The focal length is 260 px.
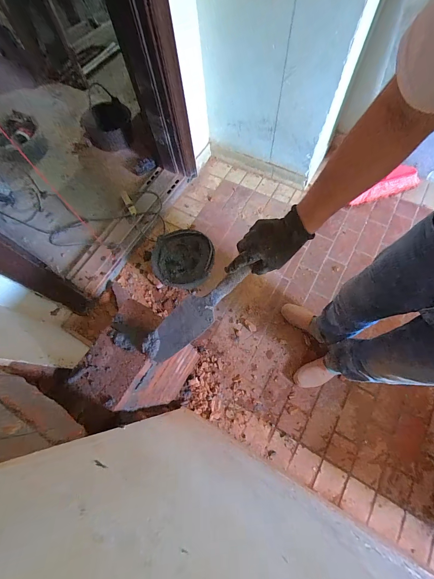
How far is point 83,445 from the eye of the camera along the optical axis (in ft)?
1.123

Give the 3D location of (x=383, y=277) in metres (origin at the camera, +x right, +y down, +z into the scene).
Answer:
(0.387, -0.028, 0.603)

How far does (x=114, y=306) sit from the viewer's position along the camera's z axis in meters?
1.264

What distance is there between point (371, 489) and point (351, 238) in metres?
1.063

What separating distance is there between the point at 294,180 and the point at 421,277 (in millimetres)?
1066

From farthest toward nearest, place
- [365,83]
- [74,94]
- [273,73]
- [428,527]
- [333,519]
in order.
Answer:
[74,94]
[365,83]
[273,73]
[428,527]
[333,519]

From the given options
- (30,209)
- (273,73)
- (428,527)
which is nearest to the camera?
(428,527)

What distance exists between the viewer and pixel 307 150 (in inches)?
50.55

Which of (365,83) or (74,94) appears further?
(74,94)

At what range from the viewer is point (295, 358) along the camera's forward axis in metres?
1.110

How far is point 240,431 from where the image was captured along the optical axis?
101.9 centimetres

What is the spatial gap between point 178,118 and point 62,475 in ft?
4.463

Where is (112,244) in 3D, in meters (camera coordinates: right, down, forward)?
(-0.518, -0.225, 1.289)

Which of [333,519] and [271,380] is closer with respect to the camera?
[333,519]

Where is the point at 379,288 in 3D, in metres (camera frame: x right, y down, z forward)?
(0.393, -0.002, 0.629)

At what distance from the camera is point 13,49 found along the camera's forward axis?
167.9cm

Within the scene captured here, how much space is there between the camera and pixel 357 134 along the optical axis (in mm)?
378

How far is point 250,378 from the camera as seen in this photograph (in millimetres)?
1098

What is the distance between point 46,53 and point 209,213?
152.6cm

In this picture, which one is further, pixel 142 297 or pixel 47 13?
pixel 47 13

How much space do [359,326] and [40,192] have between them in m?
1.716

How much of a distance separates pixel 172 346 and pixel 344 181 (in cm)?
44.8

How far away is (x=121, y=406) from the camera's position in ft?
1.878
